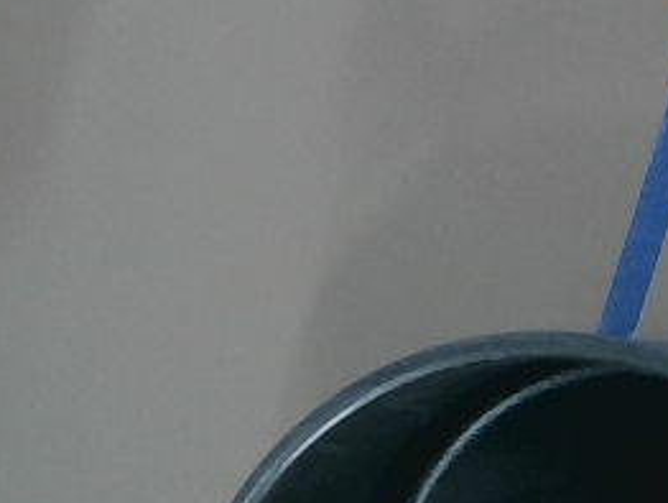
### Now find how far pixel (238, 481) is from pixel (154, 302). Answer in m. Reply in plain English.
The distance is about 0.061 m.

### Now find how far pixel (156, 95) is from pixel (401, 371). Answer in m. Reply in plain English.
The distance is about 0.169 m.

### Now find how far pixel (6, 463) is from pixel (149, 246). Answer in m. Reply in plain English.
The distance is about 0.086 m.

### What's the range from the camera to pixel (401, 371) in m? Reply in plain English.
Its depth is about 0.242 m.

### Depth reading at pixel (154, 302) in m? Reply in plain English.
Its depth is about 0.376 m.

